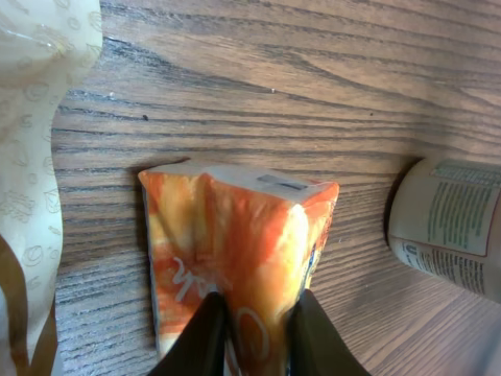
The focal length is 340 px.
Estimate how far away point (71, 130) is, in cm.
9.1
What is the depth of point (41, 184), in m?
0.081
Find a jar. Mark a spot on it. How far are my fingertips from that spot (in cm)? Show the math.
Where the fingertips would meet: pixel (247, 309), depth: about 9.5 cm
Jar: pixel (486, 218), depth: about 15.0 cm
Forward = object depth - fingertip depth = 15.0 - 9.5 = 5.5 cm
Right of the fingertips: about 10.7 cm
Down from the fingertips: about -2.0 cm
Straight-line distance = sqrt(forward^2 + right^2 + down^2) = sqrt(5.5^2 + 10.7^2 + (-2.0)^2) = 12.2 cm
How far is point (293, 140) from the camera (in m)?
0.138
